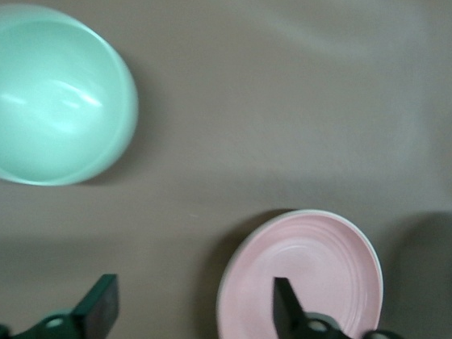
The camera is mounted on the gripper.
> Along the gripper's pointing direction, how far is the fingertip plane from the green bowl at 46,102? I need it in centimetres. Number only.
12.8
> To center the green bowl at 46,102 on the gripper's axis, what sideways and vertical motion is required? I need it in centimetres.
left 14.3, up 12.1
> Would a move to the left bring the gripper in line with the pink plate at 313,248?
No.
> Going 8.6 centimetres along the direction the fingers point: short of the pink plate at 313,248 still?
Yes.
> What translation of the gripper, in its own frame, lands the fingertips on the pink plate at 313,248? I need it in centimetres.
right 11.8, down 2.9, forward 17.6
